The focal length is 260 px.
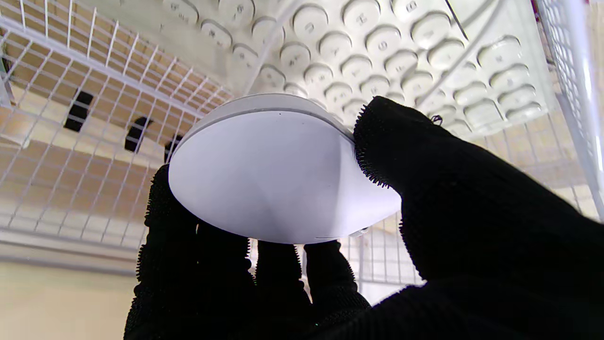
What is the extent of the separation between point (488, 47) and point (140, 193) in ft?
1.409

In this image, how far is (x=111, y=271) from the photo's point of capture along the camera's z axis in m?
0.332

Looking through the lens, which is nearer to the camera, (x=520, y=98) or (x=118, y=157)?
(x=520, y=98)

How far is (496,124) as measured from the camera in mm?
183

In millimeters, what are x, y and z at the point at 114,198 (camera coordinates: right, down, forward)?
(-253, 38, 364)

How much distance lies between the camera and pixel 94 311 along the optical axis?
1.014 ft

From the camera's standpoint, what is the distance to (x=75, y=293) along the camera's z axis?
0.994 ft

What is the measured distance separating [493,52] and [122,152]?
0.441 metres

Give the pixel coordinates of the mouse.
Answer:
(273, 179)

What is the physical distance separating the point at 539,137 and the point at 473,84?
18.2cm

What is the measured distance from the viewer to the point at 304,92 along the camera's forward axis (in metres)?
0.172

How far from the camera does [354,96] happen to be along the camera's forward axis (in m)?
0.171

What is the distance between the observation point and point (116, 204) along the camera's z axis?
1.191 ft

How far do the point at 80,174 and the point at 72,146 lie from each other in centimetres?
4.2

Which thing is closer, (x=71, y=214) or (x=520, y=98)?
(x=520, y=98)

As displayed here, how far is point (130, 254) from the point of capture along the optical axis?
352 mm

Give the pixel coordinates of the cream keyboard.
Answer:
(377, 52)

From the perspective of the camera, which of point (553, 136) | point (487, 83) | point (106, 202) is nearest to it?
point (487, 83)

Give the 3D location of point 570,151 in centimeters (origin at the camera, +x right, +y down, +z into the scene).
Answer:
(30.0, -2.1, 27.4)
